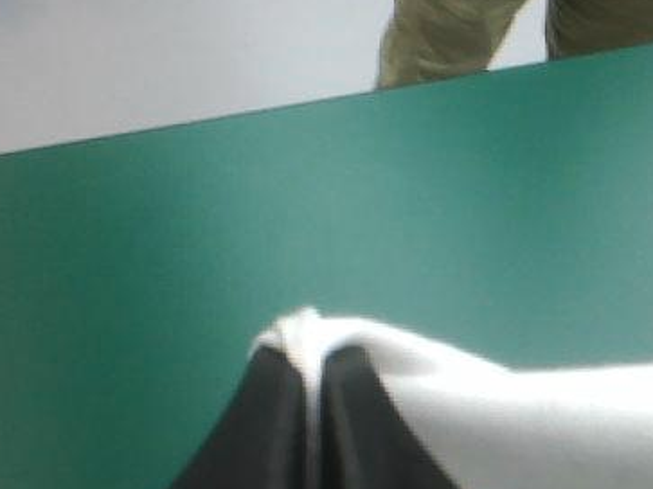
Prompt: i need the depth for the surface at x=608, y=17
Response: 111.8 centimeters

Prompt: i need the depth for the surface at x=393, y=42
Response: 121.3 centimeters

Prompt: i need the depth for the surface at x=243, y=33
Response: 226.3 centimeters

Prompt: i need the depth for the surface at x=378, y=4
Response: 230.9 centimeters

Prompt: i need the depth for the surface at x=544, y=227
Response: 63.0 centimeters

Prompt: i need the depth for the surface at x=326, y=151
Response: 69.5 centimeters

